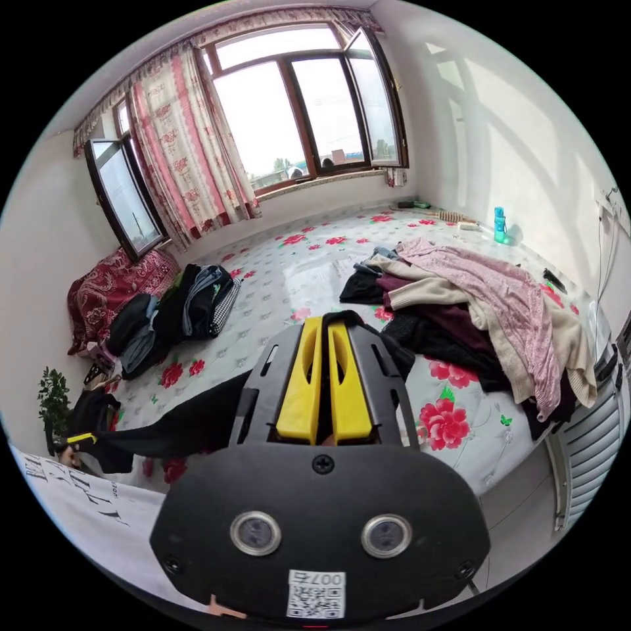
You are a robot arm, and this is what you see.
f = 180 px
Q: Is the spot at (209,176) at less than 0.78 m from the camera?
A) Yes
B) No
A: B
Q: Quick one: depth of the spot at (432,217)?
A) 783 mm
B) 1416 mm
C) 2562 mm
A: B
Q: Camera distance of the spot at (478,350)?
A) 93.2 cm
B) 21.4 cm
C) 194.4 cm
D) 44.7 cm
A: D
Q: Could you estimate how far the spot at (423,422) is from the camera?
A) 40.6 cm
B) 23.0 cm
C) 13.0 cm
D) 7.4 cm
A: A
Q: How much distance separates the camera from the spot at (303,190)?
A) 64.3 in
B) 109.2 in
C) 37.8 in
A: A
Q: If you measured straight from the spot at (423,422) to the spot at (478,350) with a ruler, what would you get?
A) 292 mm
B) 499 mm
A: A
